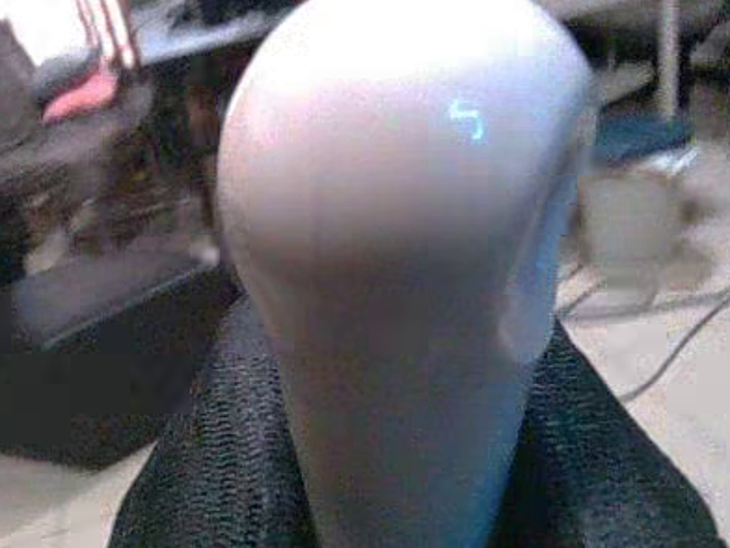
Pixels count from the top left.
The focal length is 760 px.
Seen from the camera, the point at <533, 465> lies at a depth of 6.5 cm.
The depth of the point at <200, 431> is 6.5 cm.
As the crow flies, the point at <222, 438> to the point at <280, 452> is 0.6 cm.
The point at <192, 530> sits 6.0 cm from the camera.
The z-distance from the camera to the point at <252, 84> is 6.5 cm.
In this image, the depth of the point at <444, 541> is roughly 6.2 cm.
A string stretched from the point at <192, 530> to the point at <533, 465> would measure 2.9 cm.
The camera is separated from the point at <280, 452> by 6.1 cm.
